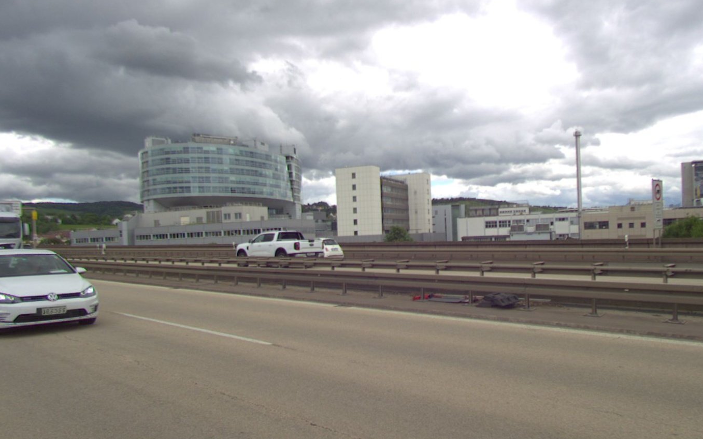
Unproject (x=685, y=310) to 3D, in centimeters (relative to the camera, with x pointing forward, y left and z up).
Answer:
(841, -575, -152)

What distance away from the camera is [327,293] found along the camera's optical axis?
14.0 metres

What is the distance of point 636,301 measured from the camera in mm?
8959

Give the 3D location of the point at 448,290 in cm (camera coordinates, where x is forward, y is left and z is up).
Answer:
(1201, -231, -164)

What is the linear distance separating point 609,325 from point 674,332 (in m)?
0.94

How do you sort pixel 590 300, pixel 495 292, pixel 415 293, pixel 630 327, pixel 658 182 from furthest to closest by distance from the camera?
pixel 658 182, pixel 415 293, pixel 495 292, pixel 590 300, pixel 630 327

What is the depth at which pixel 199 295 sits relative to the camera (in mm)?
15239

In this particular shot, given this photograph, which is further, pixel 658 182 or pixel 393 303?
pixel 658 182

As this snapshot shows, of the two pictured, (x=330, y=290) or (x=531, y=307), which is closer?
(x=531, y=307)

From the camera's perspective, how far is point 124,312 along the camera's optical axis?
1186cm

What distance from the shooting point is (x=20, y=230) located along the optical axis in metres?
30.9

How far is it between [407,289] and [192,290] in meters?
7.83

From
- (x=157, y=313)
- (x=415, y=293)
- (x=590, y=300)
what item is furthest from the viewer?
(x=415, y=293)

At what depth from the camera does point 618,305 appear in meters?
9.18

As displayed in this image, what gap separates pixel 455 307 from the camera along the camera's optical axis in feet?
34.5

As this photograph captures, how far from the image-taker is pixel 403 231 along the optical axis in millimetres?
79352

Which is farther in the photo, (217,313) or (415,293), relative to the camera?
(415,293)

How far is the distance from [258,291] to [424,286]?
5.97 m

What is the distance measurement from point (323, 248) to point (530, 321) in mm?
14780

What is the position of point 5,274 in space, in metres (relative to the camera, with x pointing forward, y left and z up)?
(10.74, 6.75, -1.07)

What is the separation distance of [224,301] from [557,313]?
8449mm

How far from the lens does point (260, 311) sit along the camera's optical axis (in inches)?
449

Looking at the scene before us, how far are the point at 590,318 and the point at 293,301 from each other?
23.7 feet
